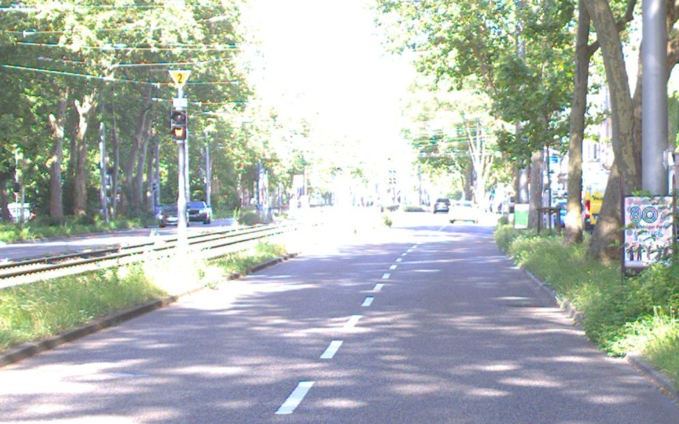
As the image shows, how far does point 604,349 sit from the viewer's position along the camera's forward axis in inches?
953

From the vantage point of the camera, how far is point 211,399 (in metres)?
18.3

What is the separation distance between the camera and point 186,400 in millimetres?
18303

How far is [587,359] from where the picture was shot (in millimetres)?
23190

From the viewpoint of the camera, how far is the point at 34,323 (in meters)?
25.5

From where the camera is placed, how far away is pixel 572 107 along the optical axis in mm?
68633

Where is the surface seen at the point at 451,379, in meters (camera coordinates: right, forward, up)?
(0.95, 20.22, -1.42)

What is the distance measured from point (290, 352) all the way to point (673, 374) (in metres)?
5.30

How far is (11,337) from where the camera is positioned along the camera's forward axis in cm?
2247

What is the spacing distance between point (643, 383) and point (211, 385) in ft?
11.7

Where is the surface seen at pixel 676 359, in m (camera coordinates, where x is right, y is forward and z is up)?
(2.86, 20.13, -1.24)

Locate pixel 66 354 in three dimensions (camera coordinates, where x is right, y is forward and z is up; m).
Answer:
(-2.69, 23.73, -1.40)

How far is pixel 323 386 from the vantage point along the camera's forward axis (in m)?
19.6

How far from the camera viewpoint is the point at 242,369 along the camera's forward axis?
21.6 metres
